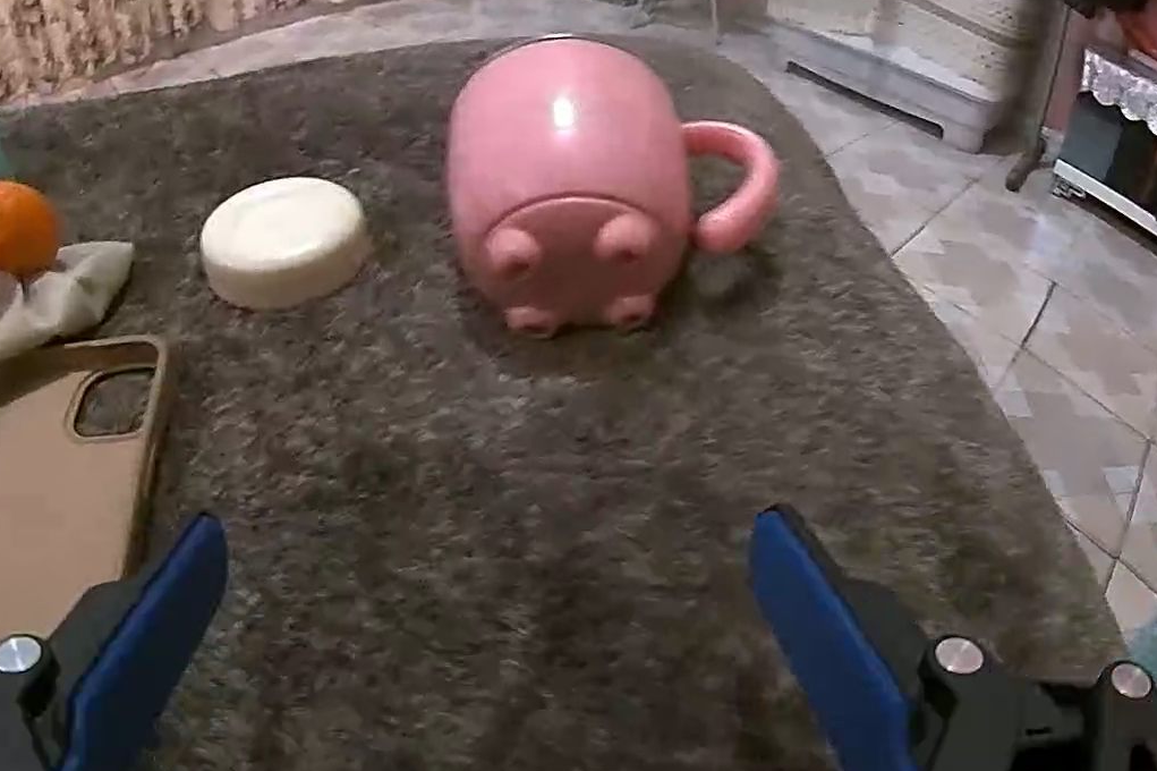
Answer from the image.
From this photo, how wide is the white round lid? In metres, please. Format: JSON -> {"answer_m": 0.058}
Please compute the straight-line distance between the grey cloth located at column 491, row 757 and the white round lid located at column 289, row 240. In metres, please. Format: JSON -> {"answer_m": 0.171}
